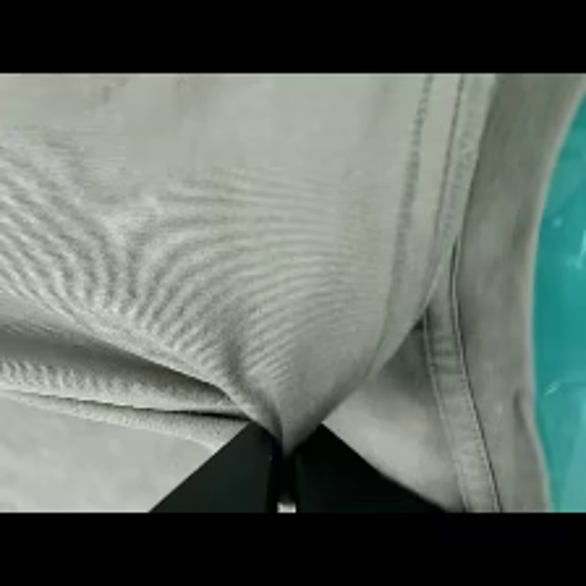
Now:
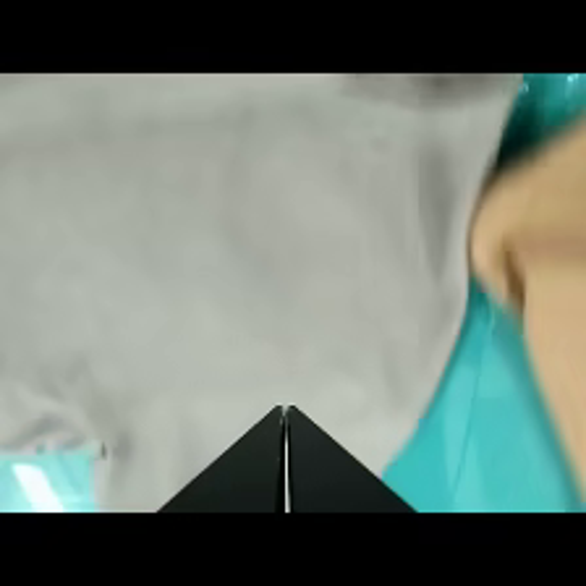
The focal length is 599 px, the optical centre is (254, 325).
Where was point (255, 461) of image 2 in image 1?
on the gripper
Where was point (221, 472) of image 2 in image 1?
on the gripper
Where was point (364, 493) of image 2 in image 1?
on the gripper
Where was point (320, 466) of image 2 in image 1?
on the gripper
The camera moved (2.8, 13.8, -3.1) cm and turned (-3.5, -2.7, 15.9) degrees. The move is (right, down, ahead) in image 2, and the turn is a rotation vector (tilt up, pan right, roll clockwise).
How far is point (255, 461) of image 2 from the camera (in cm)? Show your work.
Same point in image 1: it moves with the camera, so can't triangulate
Depth ≈ 15.1 cm
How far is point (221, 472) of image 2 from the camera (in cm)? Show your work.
Same point in image 1: it moves with the camera, so can't triangulate
Depth ≈ 14.4 cm
